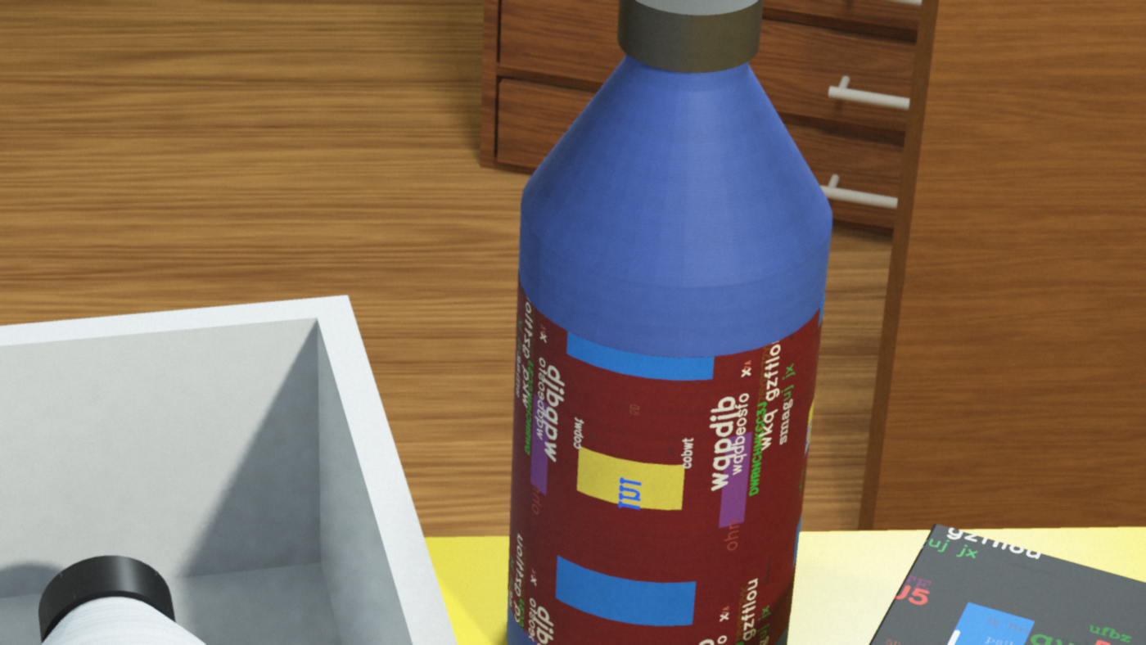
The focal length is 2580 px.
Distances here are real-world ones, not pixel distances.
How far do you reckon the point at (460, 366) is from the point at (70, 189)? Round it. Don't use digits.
forty-nine centimetres

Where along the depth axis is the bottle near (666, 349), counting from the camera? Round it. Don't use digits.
fifty-four centimetres

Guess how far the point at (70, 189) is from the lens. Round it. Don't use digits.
two hundred fifty-four centimetres

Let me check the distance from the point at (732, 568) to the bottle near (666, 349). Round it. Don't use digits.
six centimetres

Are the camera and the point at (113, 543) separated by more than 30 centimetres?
yes

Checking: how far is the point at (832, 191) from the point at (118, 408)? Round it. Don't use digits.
one hundred ninety centimetres

